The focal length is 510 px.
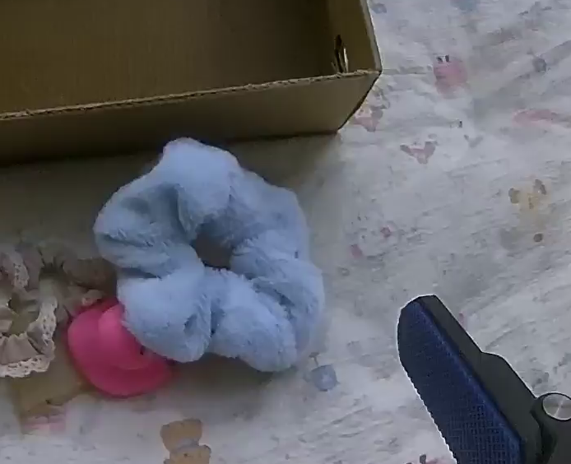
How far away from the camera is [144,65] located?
10.96 inches

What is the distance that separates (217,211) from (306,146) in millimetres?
102

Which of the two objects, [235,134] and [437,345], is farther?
[235,134]

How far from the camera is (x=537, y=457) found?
68 millimetres

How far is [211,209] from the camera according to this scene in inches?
7.20

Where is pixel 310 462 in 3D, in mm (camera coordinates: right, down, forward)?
(13, 88, 180)

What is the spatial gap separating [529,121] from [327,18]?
137 mm

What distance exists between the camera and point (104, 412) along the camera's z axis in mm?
203

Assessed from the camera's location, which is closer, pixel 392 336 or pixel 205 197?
pixel 205 197

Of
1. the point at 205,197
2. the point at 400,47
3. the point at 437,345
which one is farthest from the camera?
the point at 400,47

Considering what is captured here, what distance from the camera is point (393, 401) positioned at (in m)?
0.194

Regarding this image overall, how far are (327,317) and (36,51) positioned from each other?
235 millimetres

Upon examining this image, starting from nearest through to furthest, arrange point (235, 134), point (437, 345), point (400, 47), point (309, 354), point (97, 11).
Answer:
1. point (437, 345)
2. point (309, 354)
3. point (235, 134)
4. point (97, 11)
5. point (400, 47)

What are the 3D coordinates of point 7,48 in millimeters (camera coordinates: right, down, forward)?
(-177, -116, 274)

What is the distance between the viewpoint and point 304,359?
0.686ft

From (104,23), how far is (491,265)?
26.0cm

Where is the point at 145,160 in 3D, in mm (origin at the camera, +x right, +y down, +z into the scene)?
(-75, -38, 262)

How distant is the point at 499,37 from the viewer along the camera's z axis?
11.96 inches

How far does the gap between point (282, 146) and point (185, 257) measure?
0.107 metres

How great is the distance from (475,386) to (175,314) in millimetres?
120

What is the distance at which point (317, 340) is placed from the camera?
0.214 metres

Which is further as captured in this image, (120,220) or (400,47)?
(400,47)

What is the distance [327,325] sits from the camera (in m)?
0.218
